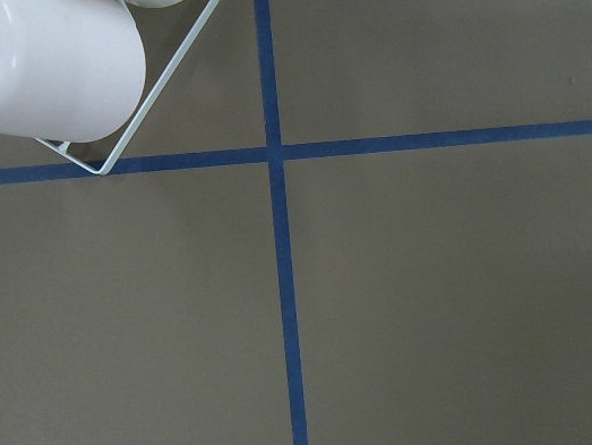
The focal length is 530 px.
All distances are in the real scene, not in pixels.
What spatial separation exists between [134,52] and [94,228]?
0.455 ft

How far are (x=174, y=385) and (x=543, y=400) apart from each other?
9.61 inches

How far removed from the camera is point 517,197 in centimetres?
34.6

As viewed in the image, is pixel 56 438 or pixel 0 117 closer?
pixel 0 117

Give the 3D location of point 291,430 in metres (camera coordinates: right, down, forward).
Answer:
(-0.003, 0.135, 0.343)

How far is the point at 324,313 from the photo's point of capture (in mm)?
340

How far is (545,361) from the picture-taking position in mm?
353

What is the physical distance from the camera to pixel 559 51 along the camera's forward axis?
0.342 m

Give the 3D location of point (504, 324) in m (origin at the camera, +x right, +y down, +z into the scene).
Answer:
(0.138, 0.067, 0.350)

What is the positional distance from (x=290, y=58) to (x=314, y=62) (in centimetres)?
1.5

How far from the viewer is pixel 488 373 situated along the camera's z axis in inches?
13.81

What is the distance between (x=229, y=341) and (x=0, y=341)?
0.461ft

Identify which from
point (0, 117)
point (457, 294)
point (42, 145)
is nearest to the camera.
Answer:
point (0, 117)

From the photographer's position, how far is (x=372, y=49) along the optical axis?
33.3cm

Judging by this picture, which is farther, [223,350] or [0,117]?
[223,350]

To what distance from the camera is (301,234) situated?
1.101ft

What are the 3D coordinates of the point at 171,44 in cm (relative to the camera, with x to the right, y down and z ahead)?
(-7.7, -10.9, 32.2)

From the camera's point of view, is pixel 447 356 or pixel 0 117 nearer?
pixel 0 117

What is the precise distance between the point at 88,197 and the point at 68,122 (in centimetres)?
11.9

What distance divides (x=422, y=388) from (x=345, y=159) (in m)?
0.159

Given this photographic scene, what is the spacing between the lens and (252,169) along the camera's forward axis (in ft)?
1.086

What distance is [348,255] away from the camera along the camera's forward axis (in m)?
0.339

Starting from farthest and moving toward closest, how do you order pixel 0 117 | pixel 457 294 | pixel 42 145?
pixel 457 294
pixel 42 145
pixel 0 117
